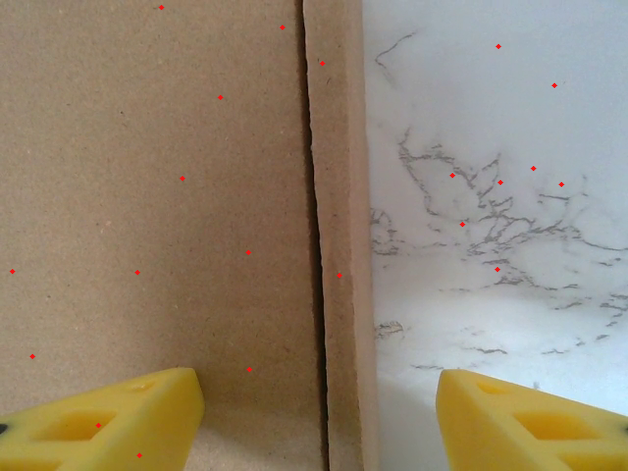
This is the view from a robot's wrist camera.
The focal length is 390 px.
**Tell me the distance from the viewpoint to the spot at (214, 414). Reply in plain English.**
Maybe 136 millimeters.

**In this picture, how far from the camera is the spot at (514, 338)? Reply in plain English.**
Depth: 119 millimeters.

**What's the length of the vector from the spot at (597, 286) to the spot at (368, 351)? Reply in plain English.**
It comes to 71 millimeters.

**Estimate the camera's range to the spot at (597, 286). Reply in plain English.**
The depth is 112 millimeters.

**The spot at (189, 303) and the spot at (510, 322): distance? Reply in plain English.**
The distance is about 105 millimeters.

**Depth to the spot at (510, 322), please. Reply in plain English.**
119 millimeters from the camera.

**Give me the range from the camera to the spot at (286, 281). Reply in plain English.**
Depth: 127 millimeters.

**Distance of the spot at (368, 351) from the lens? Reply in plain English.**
127 millimeters, roughly.

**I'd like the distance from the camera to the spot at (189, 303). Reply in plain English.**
It's 134 millimeters away.

